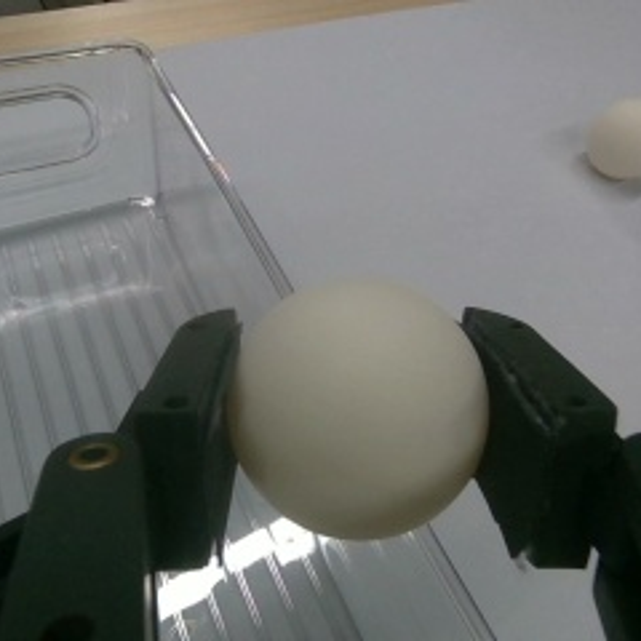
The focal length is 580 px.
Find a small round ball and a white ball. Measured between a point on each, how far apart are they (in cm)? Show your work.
Small round ball: pixel (634, 126), depth ≈ 28.0 cm
White ball: pixel (359, 388), depth ≈ 6.8 cm
Gap in the image plane ≈ 18.9 cm
Depth gap = 28.0 - 6.8 = 21.2 cm
Distance = √(gap in the image plane² + depth gap²) = √(18.9² + 21.2²) = 28.4 cm
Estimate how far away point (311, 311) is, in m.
0.075
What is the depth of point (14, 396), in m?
0.199
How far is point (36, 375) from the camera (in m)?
0.204
